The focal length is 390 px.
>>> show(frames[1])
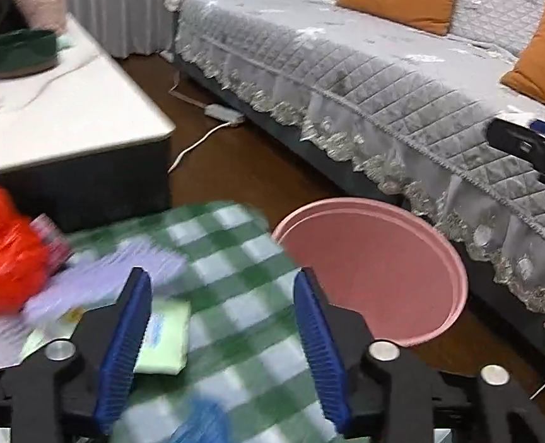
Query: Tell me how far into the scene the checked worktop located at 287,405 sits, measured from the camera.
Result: From the viewpoint of this photo, the checked worktop located at 287,405 is 26.8cm away.
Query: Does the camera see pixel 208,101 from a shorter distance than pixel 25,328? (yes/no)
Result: no
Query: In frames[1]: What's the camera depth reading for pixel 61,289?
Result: The z-distance from the camera to pixel 61,289 is 26.6cm.
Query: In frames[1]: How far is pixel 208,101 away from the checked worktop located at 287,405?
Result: Straight-line distance, pixel 208,101 to the checked worktop located at 287,405: 141.6cm.
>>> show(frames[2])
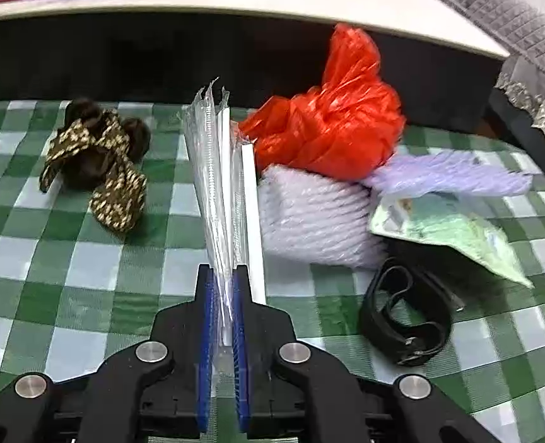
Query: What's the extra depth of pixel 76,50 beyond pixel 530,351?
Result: Compared with pixel 530,351, pixel 76,50 is farther from the lens by 6.8cm.
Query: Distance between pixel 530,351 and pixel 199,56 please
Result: Measured in 3D, the distance from pixel 530,351 to pixel 199,56 is 33.7cm.
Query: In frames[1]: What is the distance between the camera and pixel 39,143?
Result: Looking through the camera, pixel 39,143 is about 32.8cm away.
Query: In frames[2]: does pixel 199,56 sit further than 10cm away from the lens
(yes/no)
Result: yes
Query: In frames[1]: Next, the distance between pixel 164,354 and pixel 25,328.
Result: A string stretched from pixel 164,354 to pixel 25,328 would measure 11.0cm.
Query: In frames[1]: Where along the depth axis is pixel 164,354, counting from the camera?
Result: Pixel 164,354 lies at roughly 25.9cm from the camera.
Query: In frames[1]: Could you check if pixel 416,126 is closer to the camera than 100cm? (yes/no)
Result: yes
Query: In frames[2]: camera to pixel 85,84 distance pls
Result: Pixel 85,84 sits 30.3cm from the camera.
